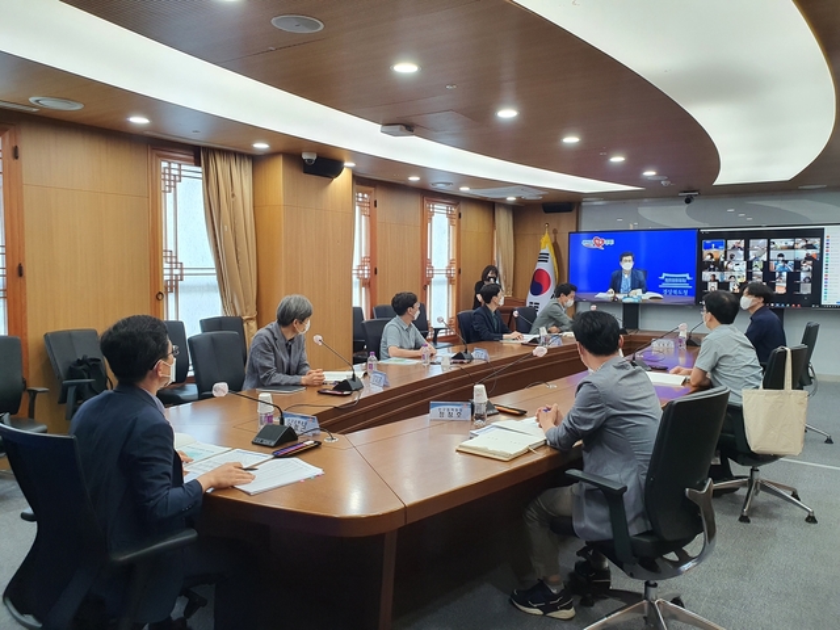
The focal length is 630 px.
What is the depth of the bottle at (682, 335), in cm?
593.3
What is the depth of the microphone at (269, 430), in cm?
259.2
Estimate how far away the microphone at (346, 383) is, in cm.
415.0
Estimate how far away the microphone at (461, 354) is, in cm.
522.9
